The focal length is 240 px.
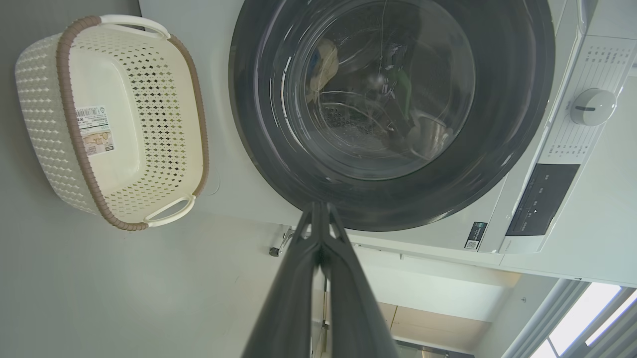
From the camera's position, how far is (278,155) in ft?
1.46

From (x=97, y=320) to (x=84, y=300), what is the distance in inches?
2.46

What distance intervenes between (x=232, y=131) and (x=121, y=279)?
0.41m

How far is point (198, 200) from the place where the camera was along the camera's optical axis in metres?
0.56

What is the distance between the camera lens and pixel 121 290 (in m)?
0.51

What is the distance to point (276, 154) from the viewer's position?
44.2cm

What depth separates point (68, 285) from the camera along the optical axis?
404 millimetres

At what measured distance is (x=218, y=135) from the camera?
1.566 feet

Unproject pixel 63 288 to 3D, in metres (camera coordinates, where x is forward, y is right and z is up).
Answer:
(0.395, -0.439, -0.198)

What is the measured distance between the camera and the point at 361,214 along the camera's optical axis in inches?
17.71

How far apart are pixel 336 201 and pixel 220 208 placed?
0.28 metres

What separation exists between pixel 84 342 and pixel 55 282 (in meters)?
0.15

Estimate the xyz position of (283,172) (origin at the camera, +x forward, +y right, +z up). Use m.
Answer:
(0.449, -0.062, 0.002)

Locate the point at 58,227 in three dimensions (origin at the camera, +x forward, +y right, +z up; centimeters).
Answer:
(38.4, -43.0, -8.9)

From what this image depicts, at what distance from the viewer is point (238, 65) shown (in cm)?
38.5

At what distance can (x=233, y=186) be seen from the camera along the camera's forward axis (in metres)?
0.52

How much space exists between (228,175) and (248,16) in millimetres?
298

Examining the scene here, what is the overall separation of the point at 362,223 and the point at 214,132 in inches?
13.18
